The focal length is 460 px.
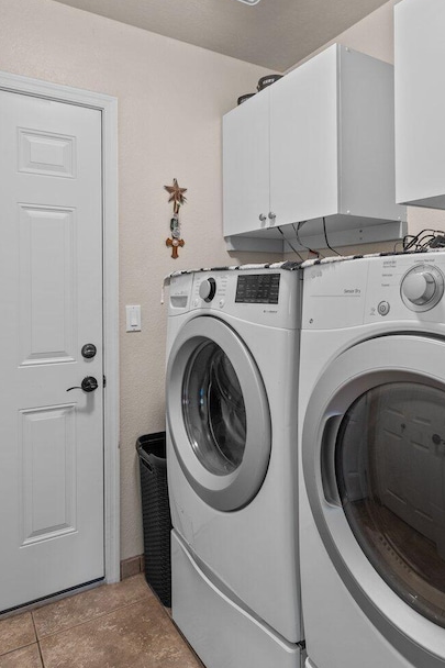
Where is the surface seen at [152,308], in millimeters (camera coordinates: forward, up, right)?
(2205, 131, -338)

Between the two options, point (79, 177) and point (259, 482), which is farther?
point (79, 177)

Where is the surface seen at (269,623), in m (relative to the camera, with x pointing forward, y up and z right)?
(1.31, -0.77, 0.13)

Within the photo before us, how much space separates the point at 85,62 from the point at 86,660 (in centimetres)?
238

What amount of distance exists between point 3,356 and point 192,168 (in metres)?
1.24

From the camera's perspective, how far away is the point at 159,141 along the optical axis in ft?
7.10

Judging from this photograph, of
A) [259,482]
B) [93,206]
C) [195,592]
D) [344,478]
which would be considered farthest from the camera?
[93,206]

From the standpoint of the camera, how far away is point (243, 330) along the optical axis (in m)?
1.32

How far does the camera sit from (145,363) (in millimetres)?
2214

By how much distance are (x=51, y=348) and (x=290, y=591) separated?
131 cm

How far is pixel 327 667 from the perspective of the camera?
1131mm

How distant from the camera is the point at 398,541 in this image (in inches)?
38.6

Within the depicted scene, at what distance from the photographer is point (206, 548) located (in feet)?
5.16

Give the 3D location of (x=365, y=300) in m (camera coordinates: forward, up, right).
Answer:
(0.96, 0.07, 0.29)

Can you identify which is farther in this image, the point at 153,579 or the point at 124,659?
the point at 153,579

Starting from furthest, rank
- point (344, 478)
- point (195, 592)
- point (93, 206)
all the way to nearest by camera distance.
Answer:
point (93, 206) > point (195, 592) > point (344, 478)

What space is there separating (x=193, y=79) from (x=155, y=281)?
105 cm

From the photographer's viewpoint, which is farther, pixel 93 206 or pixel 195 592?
pixel 93 206

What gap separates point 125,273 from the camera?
2126mm

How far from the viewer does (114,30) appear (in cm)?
201

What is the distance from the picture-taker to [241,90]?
241cm

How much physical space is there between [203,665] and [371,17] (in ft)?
8.71

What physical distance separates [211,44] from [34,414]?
1.95 meters
